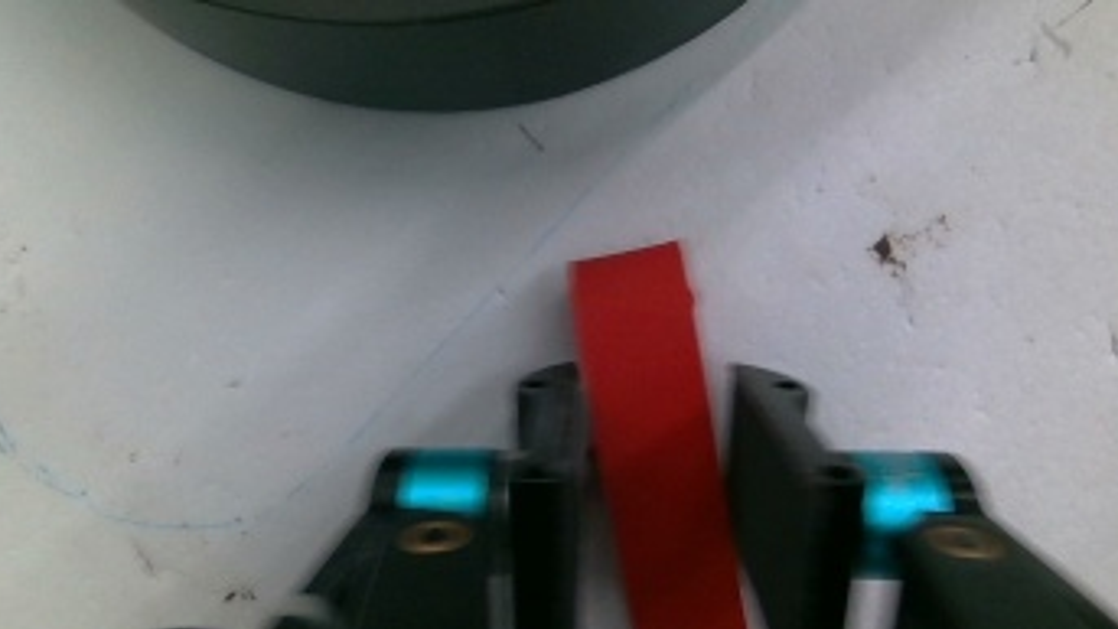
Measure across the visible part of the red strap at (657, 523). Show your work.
Actual size ~ 1.4 cm
Opposite edges: (618, 531), (724, 511)
Size in the image = sqrt((724 - 618)**2 + (531 - 511)**2) = 108 px
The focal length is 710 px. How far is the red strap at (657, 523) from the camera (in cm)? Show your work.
Depth = focal length * actual size / size in the image = 710 * 1.4 / 108 = 9.2 cm
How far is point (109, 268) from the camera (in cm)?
10.9
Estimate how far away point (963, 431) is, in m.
0.111
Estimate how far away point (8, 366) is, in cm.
11.0
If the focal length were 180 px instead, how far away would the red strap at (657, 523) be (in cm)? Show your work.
Depth = focal length * actual size / size in the image = 180 * 1.4 / 108 = 2.3 cm
